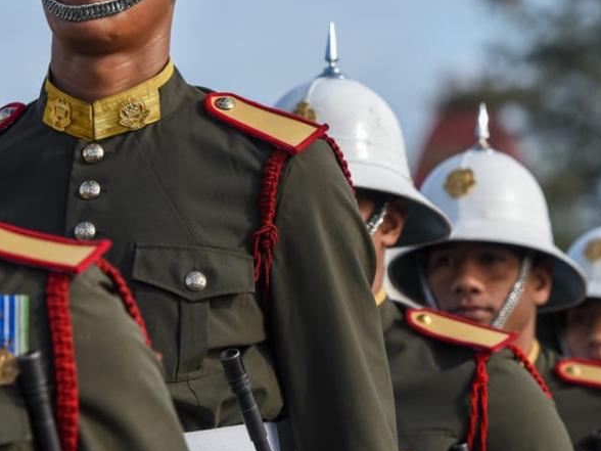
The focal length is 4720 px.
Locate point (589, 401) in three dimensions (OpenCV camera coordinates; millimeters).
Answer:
(1014, 618, 16576)

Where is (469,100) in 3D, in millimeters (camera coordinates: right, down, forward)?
(2555, -1883, 71246)

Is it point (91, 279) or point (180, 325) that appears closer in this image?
point (91, 279)

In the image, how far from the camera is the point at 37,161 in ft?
35.7

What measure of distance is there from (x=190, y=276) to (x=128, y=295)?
162cm

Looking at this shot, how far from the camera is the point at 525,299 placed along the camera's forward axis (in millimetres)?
16636

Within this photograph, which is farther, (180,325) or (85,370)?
(180,325)

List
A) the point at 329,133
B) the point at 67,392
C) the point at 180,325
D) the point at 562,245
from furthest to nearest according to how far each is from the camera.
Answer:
the point at 562,245 → the point at 329,133 → the point at 180,325 → the point at 67,392

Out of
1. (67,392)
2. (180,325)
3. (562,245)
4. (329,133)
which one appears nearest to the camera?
(67,392)

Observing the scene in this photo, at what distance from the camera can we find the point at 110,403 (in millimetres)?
8279

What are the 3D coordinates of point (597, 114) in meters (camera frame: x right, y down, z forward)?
(4.45, -1.67, 70.64)

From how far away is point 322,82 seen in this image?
1450 centimetres

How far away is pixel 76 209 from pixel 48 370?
2.38 m

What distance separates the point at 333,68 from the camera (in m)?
14.7

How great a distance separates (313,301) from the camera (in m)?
10.6

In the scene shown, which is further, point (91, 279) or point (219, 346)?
point (219, 346)

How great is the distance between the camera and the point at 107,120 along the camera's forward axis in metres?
10.8

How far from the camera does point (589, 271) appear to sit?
19.7m

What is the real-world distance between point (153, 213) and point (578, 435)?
5990 millimetres

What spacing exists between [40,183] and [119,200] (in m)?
0.27

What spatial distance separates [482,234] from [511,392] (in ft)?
8.04

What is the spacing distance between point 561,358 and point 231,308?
6.76 metres

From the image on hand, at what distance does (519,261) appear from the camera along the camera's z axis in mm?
16743
